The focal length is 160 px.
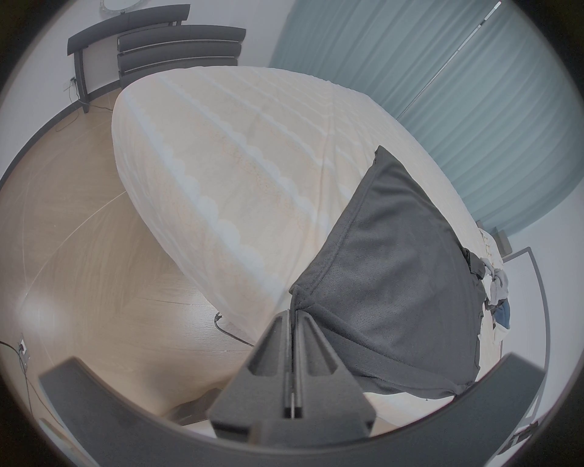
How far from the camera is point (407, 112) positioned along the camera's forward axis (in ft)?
3.153

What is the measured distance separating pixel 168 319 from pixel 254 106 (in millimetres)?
578

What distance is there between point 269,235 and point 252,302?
2.23 inches

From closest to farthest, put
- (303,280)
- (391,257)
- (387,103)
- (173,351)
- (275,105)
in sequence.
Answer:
(303,280)
(391,257)
(275,105)
(173,351)
(387,103)

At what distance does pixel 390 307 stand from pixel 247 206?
0.544 feet

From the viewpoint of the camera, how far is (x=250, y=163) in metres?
0.150

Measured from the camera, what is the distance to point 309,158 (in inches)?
7.47

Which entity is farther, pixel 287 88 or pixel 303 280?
pixel 287 88

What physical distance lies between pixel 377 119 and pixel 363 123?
25.2 centimetres

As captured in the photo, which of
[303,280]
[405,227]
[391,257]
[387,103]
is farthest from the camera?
[387,103]

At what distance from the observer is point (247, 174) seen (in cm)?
14.3

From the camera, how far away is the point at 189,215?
0.390ft

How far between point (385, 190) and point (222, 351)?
1.893 feet

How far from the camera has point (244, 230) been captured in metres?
0.123

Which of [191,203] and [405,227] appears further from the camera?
[405,227]

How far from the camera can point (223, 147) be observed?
14.7 centimetres

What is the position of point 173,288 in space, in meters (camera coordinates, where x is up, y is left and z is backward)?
(-0.174, 0.367, -0.407)

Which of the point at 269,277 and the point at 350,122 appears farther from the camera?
the point at 350,122

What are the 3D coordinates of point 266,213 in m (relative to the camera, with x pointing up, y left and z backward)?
(0.016, 0.021, -0.134)

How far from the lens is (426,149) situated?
1.043m

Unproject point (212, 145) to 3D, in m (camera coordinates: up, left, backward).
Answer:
(0.093, 0.084, -0.143)

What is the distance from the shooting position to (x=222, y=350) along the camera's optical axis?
0.388 m

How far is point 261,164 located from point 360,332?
18.3 cm
